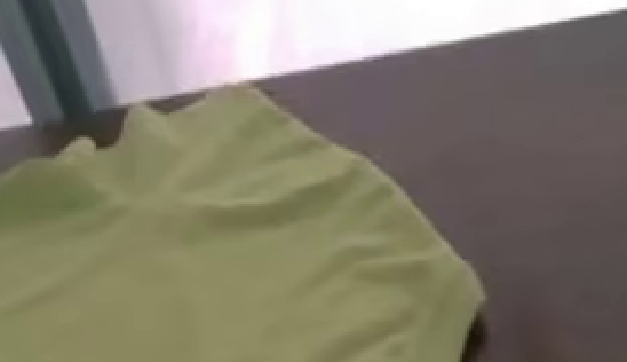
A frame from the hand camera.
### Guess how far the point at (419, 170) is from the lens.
roughly 19.3 in

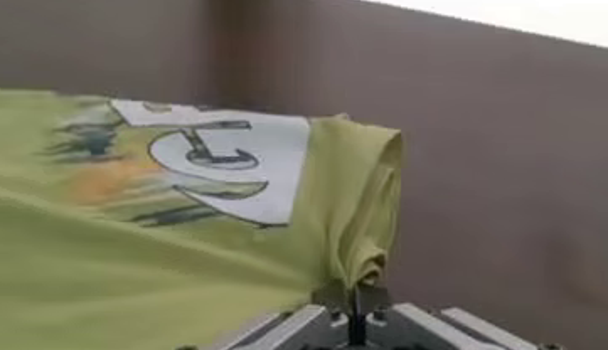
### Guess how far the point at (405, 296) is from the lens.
roughly 10.0 in

